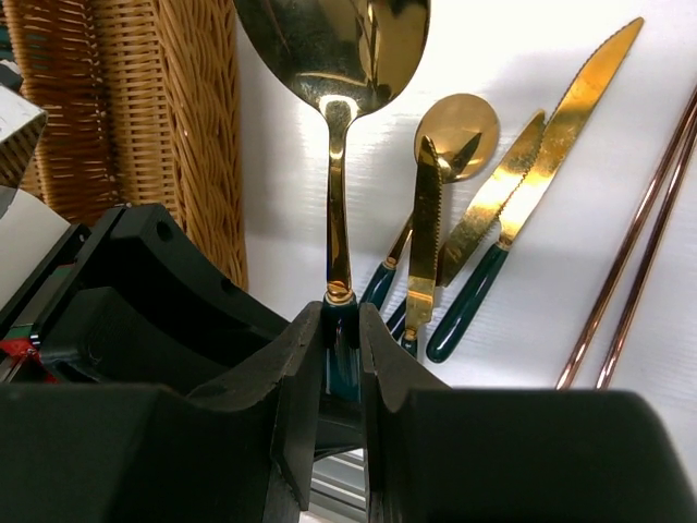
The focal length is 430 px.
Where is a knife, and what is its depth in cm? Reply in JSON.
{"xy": [577, 106], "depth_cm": 19.9}
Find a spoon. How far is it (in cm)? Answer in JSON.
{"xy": [346, 55], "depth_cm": 12.5}
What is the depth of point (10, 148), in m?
0.110
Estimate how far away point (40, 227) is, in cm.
13.1
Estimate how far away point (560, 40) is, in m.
0.197
